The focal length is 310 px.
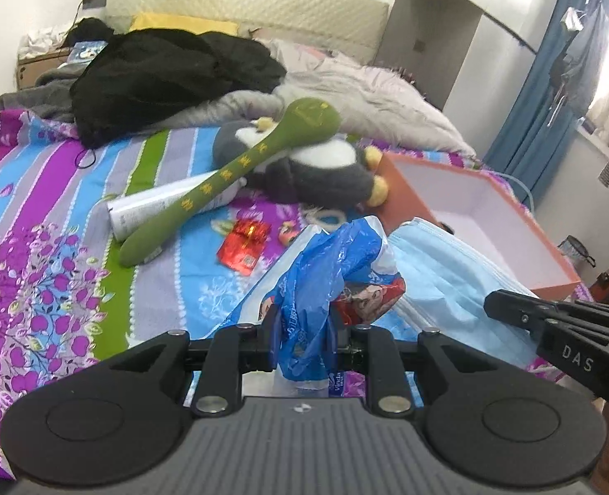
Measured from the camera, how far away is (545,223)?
1.958 meters

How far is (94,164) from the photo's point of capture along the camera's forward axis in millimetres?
485

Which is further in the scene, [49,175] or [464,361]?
[49,175]

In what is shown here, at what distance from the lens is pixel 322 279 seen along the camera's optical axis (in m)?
0.161

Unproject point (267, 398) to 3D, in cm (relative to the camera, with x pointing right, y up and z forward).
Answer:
(-0.8, -3.4, 6.4)

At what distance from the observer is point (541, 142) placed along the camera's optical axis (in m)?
1.755

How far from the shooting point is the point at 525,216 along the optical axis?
1.730 ft

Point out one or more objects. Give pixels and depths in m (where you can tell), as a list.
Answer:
- green plush stick (230, 174): 0.440 m
- grey penguin plush (313, 166): 0.502 m
- striped bedsheet (48, 211): 0.375 m
- crumpled blue plastic bag (325, 265): 0.169 m
- red packet (245, 245): 0.439 m
- grey blanket (367, 91)

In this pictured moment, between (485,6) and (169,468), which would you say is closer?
(169,468)

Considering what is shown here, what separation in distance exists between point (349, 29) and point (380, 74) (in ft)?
2.476

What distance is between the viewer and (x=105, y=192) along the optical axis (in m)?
0.438

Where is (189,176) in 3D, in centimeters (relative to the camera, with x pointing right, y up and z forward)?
(-20.7, 12.8, 52.1)

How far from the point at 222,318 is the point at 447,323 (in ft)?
0.822

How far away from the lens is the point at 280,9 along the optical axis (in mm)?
1491

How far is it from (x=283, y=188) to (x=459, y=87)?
1.919 metres

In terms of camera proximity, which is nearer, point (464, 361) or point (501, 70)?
point (464, 361)

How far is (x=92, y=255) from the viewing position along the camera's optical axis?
35.7 centimetres

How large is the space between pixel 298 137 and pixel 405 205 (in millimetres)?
210
